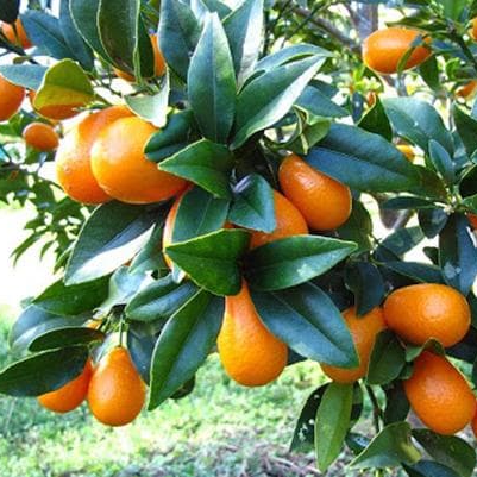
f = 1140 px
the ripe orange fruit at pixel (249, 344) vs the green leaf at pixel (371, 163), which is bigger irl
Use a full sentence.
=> Of the ripe orange fruit at pixel (249, 344) and the green leaf at pixel (371, 163), the object with the longer maximum extent is the green leaf.
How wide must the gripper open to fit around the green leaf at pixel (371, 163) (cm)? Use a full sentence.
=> The width of the green leaf at pixel (371, 163) is 2.4 centimeters.
